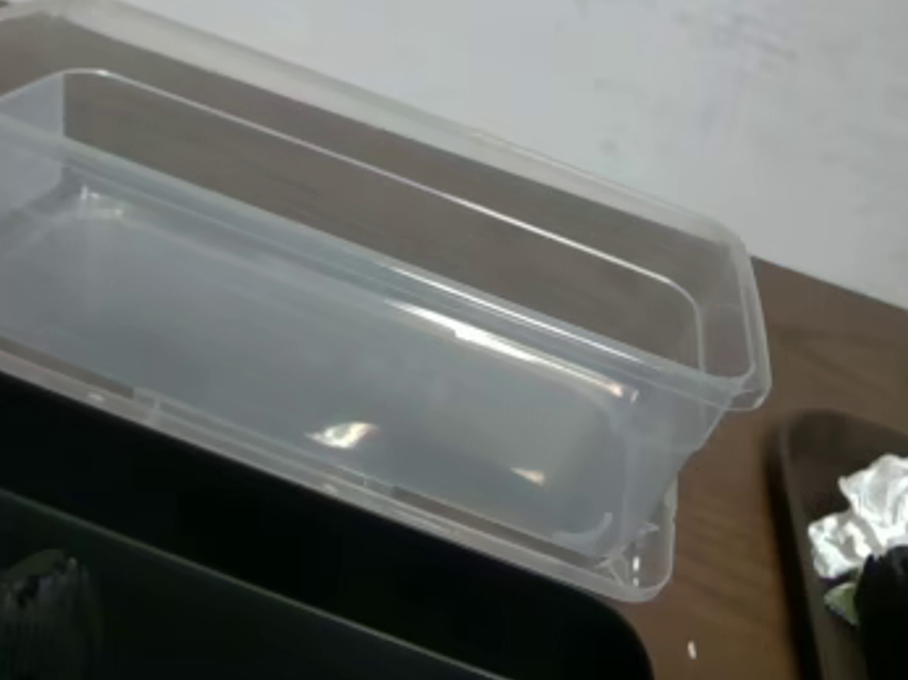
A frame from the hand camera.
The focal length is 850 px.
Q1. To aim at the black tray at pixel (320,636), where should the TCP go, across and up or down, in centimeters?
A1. left: 4.8, down: 14.4

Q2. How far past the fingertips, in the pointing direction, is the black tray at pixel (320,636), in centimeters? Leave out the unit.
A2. 12.3

